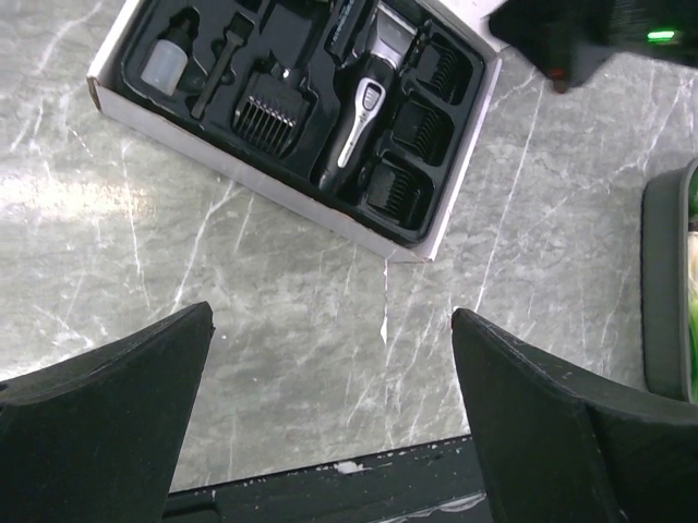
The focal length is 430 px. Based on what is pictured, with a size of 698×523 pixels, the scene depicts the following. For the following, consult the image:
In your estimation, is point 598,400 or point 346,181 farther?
point 346,181

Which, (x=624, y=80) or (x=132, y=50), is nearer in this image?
(x=132, y=50)

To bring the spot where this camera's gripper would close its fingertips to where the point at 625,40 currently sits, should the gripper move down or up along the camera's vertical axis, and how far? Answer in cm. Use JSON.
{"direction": "up", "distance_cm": 13.1}

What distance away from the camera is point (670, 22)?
19.3 centimetres

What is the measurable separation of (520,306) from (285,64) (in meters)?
0.35

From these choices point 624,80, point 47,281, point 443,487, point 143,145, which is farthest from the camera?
point 624,80

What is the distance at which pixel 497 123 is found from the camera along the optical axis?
470 mm

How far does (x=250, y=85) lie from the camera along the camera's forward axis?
0.30 meters

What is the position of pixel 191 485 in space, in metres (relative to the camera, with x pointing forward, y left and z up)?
(0.332, 0.122, -0.174)

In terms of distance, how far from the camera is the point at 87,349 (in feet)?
0.99

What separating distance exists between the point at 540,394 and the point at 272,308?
29.6cm

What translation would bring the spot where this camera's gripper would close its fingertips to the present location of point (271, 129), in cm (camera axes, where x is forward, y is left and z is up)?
(16.0, 5.0, 11.6)

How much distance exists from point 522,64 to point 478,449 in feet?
1.62

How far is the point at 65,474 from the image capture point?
7.3cm

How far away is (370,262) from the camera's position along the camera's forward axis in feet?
1.31

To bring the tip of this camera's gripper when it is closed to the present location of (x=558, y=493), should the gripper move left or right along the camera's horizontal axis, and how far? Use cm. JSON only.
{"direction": "right", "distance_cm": 4.4}

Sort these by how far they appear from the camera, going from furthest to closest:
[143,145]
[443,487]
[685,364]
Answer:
1. [685,364]
2. [443,487]
3. [143,145]

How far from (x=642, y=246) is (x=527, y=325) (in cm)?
23.8

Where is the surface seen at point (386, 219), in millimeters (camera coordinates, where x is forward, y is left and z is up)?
(351, -32, 37)

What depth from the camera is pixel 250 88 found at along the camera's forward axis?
0.994ft

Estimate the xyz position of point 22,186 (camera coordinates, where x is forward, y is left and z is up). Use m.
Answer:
(0.285, 0.219, 0.052)

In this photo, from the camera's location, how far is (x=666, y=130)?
24.18 inches

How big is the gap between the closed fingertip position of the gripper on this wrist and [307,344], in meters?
0.23

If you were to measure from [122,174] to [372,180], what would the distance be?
18.9 cm

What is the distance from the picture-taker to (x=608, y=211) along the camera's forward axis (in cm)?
55.3

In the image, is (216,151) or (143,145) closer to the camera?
(216,151)

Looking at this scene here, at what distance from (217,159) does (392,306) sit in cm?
20.7
